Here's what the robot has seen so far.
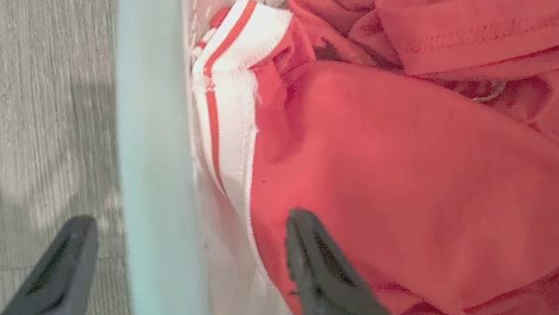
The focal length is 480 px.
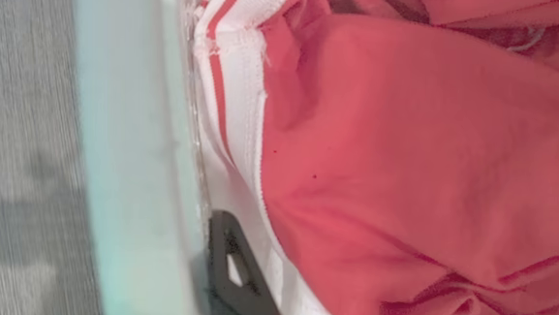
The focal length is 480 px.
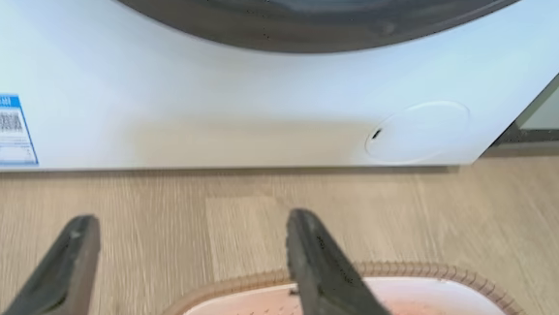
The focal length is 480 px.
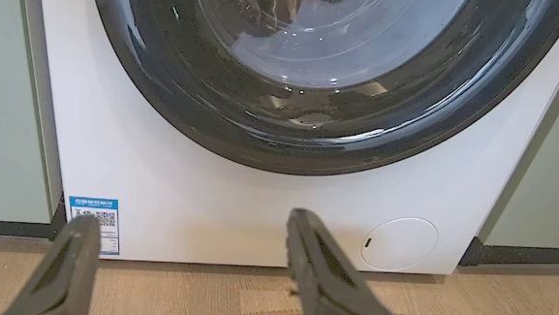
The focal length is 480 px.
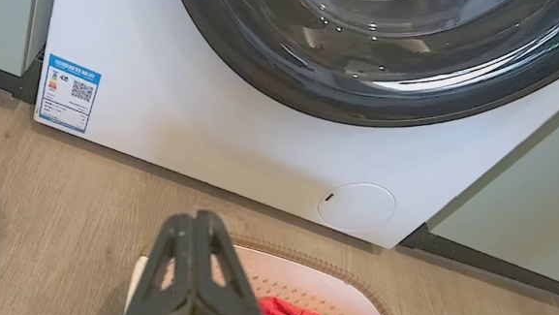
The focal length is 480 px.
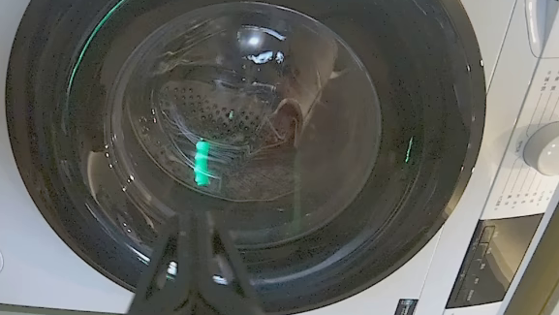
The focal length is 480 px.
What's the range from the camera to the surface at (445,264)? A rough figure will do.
61 cm
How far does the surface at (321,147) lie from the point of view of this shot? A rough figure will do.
54 cm
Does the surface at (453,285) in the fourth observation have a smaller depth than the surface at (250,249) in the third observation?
no
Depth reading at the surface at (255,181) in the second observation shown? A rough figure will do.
14 cm
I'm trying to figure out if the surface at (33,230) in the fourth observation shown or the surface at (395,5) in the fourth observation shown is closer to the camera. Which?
the surface at (395,5) in the fourth observation shown
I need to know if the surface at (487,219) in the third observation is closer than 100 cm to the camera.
yes
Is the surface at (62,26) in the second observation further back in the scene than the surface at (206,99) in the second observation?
yes
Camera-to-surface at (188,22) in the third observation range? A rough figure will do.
33 cm
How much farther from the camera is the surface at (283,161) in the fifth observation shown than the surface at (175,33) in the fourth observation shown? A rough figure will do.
18 cm
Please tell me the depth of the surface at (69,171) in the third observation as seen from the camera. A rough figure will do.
54 cm
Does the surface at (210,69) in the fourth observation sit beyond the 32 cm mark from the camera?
yes
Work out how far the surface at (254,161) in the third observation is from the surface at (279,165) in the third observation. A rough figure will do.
3 cm
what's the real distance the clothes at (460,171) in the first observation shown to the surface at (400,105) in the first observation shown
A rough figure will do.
3 cm
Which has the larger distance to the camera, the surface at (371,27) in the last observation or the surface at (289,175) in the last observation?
the surface at (289,175) in the last observation
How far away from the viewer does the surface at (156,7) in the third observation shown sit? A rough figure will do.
32 cm
